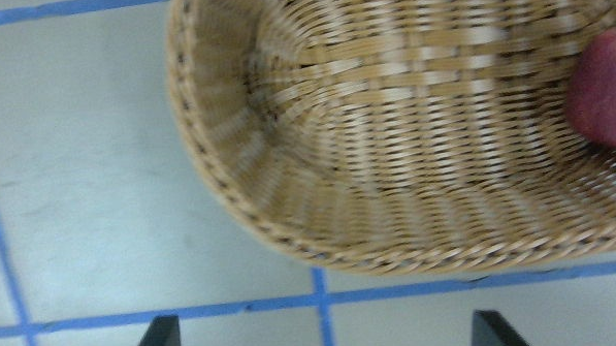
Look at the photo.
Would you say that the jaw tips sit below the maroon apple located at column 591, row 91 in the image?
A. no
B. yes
B
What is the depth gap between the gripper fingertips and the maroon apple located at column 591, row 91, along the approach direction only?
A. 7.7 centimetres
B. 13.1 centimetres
B
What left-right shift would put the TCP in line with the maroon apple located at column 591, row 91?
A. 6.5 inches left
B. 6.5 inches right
B
